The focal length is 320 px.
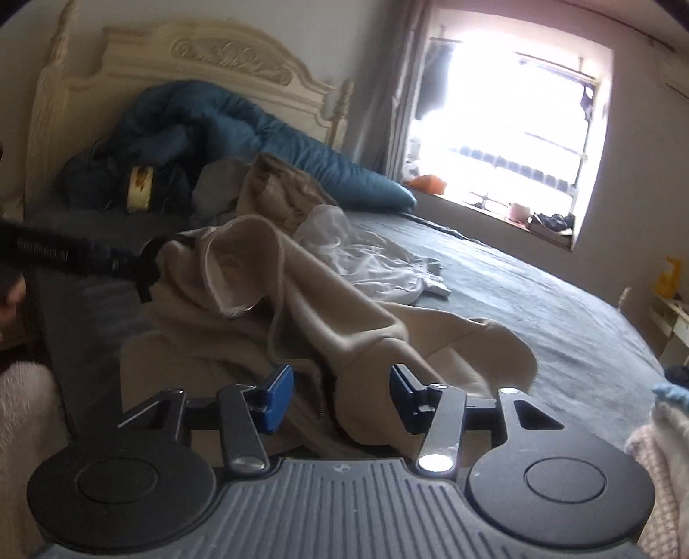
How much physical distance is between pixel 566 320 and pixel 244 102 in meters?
1.463

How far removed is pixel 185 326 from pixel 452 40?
3067 millimetres

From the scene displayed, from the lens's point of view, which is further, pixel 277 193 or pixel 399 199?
pixel 399 199

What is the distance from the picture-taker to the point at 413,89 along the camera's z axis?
2.014 meters

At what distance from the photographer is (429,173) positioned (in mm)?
2592

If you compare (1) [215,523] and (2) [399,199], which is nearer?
(1) [215,523]

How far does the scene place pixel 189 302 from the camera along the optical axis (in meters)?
0.232

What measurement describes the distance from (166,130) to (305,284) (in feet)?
3.134

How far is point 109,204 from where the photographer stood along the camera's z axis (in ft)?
2.388

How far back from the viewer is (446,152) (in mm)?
2549

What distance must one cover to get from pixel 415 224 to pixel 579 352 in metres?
1.094

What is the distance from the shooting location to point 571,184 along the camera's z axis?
214.5 centimetres

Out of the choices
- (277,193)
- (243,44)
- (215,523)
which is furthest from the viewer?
(243,44)

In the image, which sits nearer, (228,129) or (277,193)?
(277,193)

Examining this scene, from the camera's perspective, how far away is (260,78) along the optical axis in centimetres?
132.3

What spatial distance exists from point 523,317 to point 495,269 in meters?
0.415

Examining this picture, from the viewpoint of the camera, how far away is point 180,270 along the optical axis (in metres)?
0.241

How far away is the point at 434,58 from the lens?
80.66 inches

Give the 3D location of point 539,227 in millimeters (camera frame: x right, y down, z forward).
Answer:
(1430, -490, 1982)

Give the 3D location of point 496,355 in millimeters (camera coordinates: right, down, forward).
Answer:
(146, 57, 276)

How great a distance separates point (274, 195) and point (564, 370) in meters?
0.731

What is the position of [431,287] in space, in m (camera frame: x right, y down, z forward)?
(0.198, -0.018, 0.698)

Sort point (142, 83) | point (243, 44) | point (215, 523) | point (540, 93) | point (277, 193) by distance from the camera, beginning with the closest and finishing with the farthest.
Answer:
point (215, 523)
point (277, 193)
point (142, 83)
point (243, 44)
point (540, 93)
